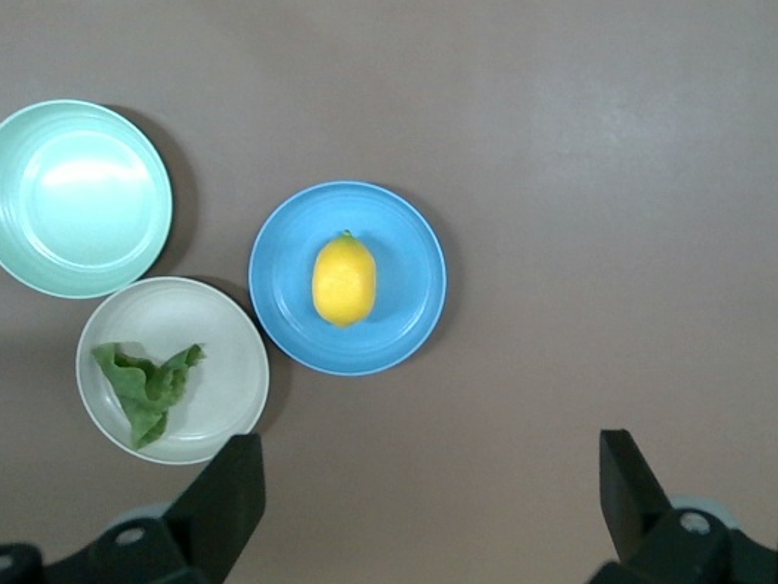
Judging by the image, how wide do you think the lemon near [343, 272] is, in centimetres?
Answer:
5.9 centimetres.
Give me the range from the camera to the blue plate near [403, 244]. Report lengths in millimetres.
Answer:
592 millimetres.
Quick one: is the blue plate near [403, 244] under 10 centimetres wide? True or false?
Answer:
False.
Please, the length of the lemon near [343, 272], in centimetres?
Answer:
9.1 centimetres.
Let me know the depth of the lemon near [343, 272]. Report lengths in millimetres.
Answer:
541 millimetres.
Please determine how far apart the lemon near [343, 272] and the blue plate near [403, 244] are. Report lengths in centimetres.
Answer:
7.6 centimetres.
